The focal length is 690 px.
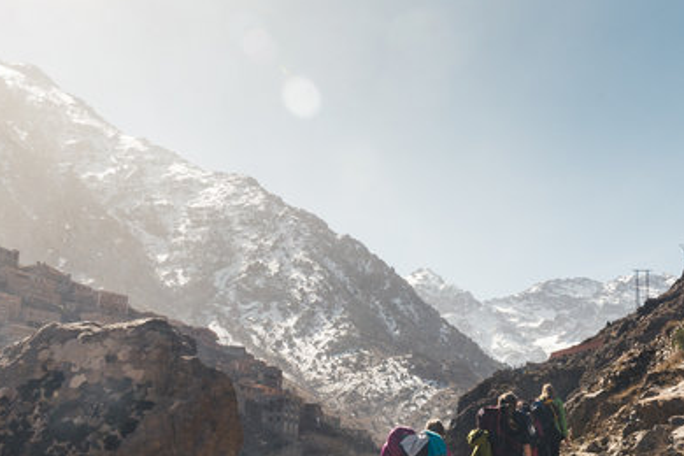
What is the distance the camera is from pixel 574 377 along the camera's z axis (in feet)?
134

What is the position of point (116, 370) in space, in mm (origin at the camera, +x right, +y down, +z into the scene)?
(-1887, 1283, 6300)

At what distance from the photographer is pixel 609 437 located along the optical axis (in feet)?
49.6

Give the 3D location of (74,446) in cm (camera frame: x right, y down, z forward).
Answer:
(-205, 176, 571)

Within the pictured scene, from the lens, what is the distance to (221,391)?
665cm

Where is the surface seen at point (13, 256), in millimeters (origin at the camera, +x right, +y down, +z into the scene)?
(-36656, 4245, 88042)

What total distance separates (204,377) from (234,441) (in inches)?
29.2

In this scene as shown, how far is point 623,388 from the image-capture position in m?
22.5

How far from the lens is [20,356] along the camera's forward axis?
659 centimetres

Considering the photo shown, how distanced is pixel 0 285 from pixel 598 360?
64334 millimetres

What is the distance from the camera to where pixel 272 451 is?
61367 millimetres

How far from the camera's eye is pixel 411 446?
775cm

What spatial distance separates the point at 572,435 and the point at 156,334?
1950cm

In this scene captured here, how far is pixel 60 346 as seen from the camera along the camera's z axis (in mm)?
6609

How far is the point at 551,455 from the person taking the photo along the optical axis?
12.7 m
